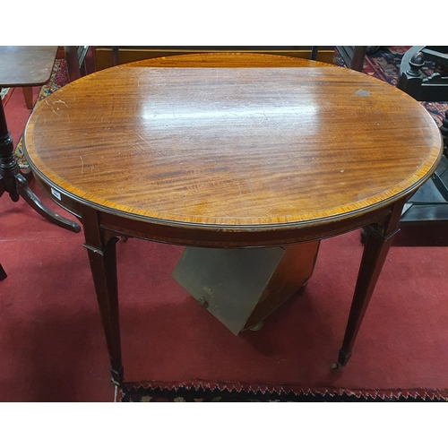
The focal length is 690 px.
**Question:** Can you tell if the point at (301, 224) is closer to the camera than the table leg foot at (42, 207)?
**Answer:** Yes.

**Question:** Can you tell if the point at (2, 279) is closer to the camera than the point at (172, 192)?
**Answer:** No.

**Question:** Find the depth of the point at (9, 297).
**Answer:** 2.02 m.

**Question:** The point at (9, 297) is how far from the table leg foot at (42, 207)?
**Answer:** 0.36 m.

**Question:** What is the distance between the point at (301, 224) and the point at (172, 192), measured point to point?
**Answer:** 0.27 m.

